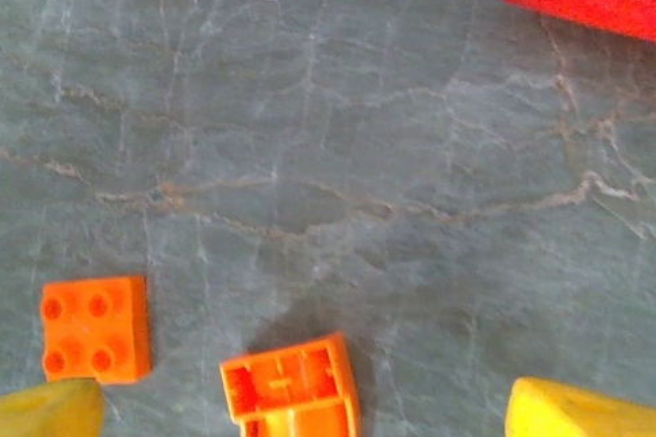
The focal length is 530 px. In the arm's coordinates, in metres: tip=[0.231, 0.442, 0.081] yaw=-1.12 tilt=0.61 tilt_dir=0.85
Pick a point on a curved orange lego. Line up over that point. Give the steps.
Curved orange lego: pixel (291, 398)
Where the gripper would land: (358, 351)
Offset right in the image ≈ -0.016 m
Offset up in the image ≈ -0.011 m
Image right, in the arm's axes = (cos(yaw), sin(yaw)) = (cos(-1.12), sin(-1.12)) = (0.436, -0.900)
Image up, in the arm's axes = (-sin(yaw), cos(yaw)) = (0.900, 0.436)
Move = offset right * image right + offset up * image up = -0.016 * (0.436, -0.900) + (-0.011) * (0.900, 0.436) = (-0.017, 0.010) m
Target = tip + move = (0.231, 0.442) + (-0.017, 0.010) = (0.214, 0.452) m
Distance to move = sqrt((-0.017)^2 + 0.010^2) = 0.01972 m
Lined up before moving (within 0.02 m)? 0.01972 < 0.02, so yes
